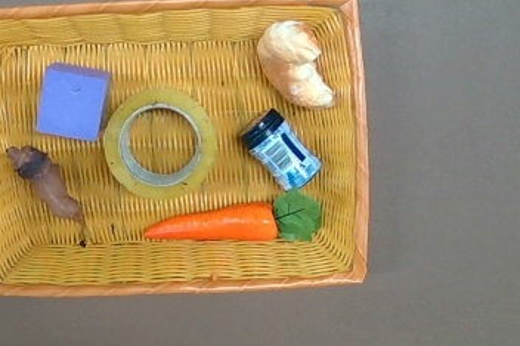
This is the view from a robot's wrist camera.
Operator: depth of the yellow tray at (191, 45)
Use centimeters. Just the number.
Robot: 58.8
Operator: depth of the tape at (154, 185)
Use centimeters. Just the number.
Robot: 58.1
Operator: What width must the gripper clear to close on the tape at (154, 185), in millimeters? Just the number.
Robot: 110
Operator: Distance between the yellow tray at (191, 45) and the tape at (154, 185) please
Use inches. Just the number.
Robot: 5.9
